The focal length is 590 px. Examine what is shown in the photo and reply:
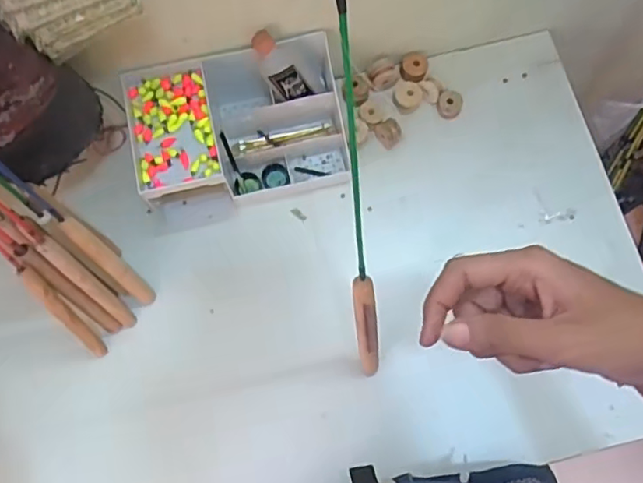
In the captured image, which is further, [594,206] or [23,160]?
[594,206]

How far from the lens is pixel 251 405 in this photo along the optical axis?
0.667 meters

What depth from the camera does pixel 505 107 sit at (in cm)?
72.4

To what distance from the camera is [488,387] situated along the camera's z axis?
2.126ft

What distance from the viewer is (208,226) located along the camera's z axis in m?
0.692

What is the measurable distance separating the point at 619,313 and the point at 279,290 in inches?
16.97

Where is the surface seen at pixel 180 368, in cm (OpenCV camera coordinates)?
(-15.9, 14.3, 66.8)

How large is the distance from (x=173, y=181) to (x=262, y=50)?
0.170m

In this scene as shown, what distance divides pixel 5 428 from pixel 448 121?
0.612 meters

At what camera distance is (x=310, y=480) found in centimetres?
64.5

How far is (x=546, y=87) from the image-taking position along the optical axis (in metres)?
0.731

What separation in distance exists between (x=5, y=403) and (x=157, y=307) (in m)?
0.190

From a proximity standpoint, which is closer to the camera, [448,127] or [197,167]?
[197,167]

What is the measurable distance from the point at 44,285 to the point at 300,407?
11.88 inches

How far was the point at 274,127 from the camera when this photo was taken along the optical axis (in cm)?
70.6

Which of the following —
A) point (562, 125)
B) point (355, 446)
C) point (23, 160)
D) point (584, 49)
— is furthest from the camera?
point (584, 49)

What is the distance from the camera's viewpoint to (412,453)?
640mm

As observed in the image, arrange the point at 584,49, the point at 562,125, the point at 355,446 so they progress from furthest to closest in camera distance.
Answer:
the point at 584,49, the point at 562,125, the point at 355,446

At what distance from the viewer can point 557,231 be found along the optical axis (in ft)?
2.237

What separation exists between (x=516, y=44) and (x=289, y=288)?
41.9cm

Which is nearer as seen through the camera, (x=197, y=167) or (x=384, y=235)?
(x=197, y=167)

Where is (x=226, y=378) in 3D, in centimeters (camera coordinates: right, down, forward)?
(-10.7, 15.6, 67.2)

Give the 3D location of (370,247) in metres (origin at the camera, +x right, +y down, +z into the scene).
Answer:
(0.058, 0.007, 0.690)
